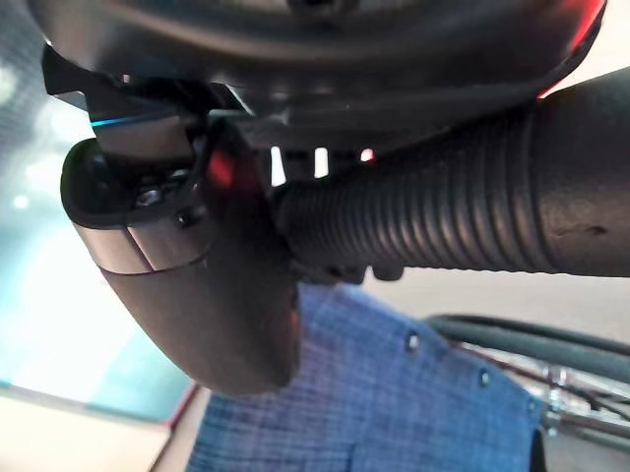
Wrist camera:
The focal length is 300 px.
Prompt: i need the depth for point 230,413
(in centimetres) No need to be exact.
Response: I'd estimate 14 centimetres.

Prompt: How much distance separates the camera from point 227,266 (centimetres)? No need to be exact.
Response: About 7 centimetres.

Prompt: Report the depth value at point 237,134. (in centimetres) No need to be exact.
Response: The camera is 7 centimetres from point 237,134.

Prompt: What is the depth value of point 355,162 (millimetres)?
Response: I'd estimate 83 millimetres.

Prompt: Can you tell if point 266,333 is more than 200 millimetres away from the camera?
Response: No

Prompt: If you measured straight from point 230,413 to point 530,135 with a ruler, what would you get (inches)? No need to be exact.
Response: My estimate is 6 inches.

